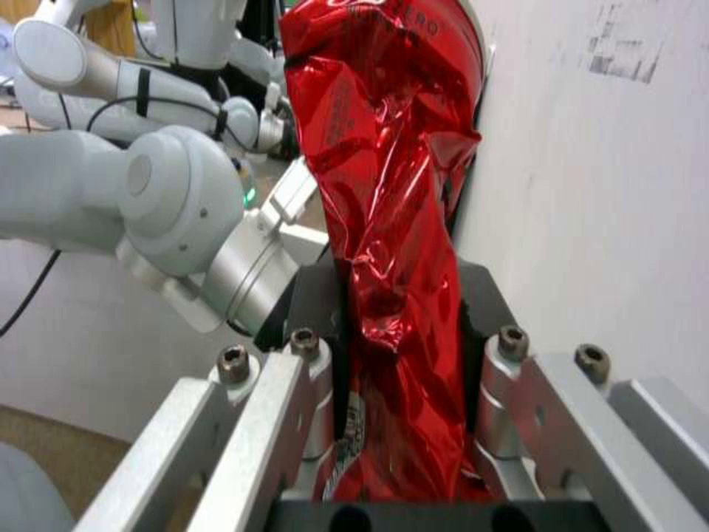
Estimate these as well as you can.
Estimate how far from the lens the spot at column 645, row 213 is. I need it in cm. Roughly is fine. 25 cm
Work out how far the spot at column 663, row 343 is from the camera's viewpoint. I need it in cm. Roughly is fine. 22 cm
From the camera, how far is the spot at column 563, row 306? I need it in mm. 340 mm
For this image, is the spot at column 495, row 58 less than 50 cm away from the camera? No
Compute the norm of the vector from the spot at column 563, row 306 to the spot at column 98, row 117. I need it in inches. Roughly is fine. 32 in
